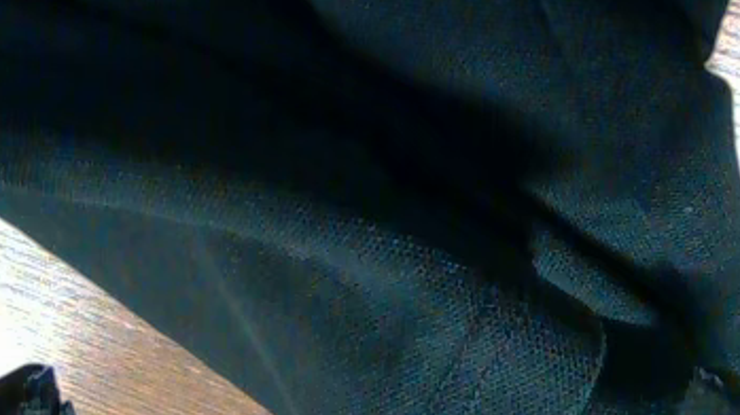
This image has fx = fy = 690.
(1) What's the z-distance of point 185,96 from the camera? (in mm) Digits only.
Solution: 123
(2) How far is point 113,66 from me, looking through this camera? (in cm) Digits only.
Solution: 12.7
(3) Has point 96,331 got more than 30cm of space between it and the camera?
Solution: nope
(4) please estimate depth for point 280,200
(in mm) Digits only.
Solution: 114
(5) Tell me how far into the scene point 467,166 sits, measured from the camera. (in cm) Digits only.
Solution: 12.3
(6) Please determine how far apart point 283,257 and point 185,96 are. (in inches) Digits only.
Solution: 1.3
